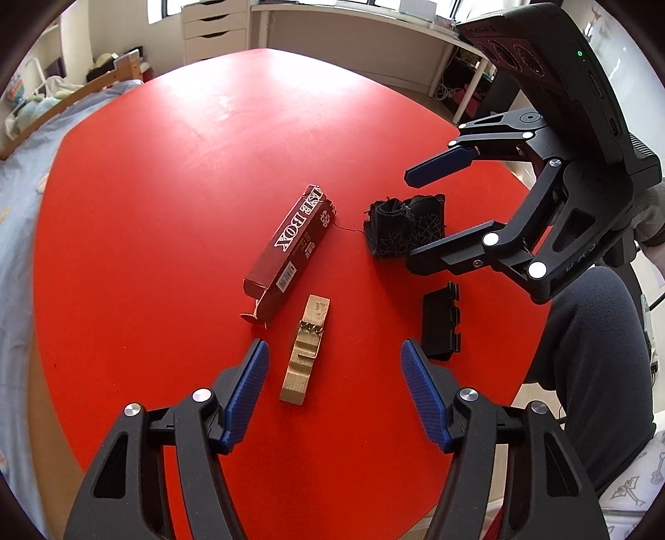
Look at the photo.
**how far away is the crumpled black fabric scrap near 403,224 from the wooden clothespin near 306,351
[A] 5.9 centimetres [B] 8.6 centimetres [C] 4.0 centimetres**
[B]

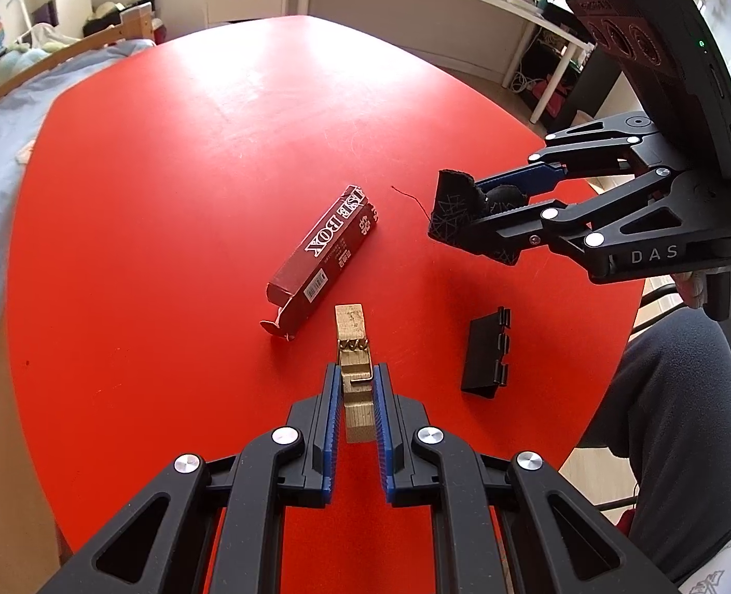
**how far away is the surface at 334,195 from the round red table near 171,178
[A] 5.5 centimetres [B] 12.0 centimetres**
[B]

